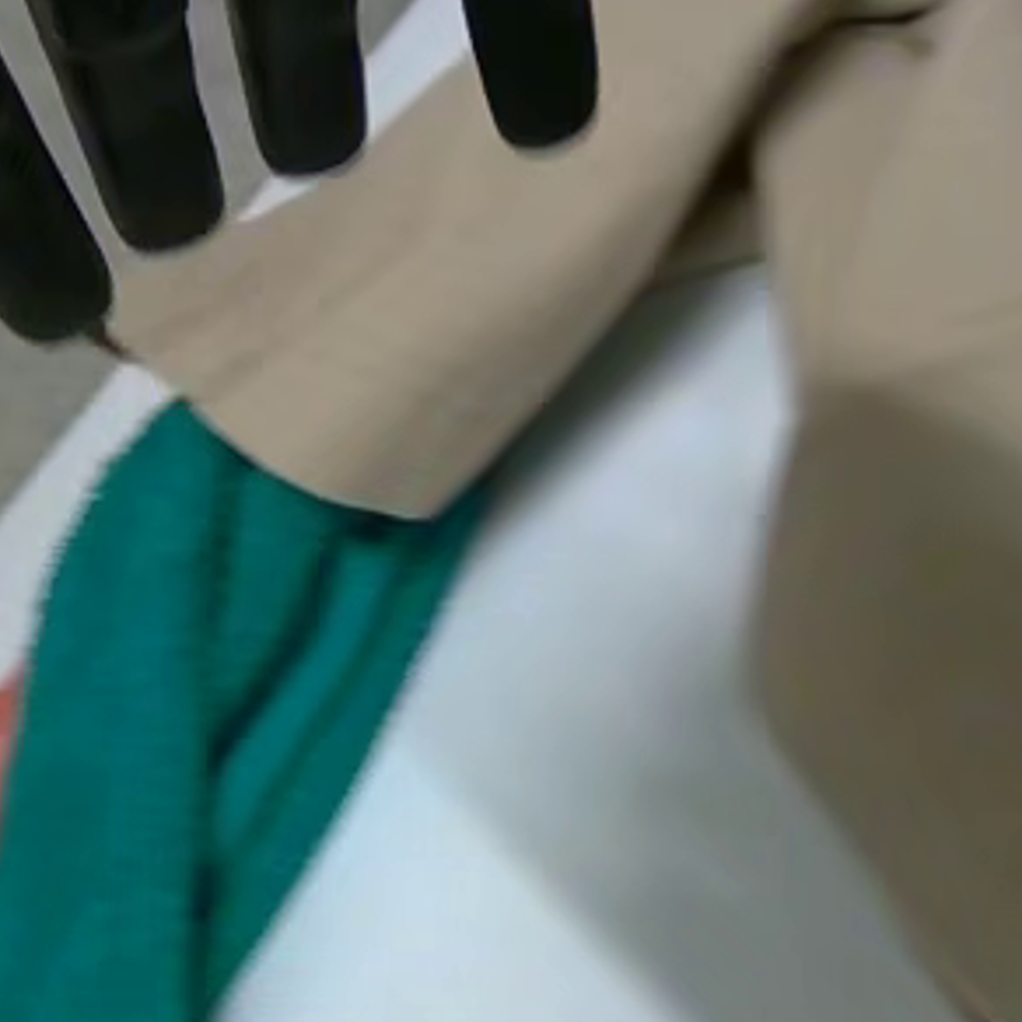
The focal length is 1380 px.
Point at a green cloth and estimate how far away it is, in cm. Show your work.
Position in the image: (236, 621)
Edges: (14, 753), (294, 881)
Apparent span = sqrt((294 - 14)**2 + (881 - 753)**2) = 308 px
True span ~ 7.0 cm
Distance from the camera = focal length * true span / apparent span = 1380 * 7.0 / 308 = 31.4 cm
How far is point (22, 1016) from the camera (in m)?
0.293
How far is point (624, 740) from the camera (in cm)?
28.9
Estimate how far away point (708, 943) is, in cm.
25.6
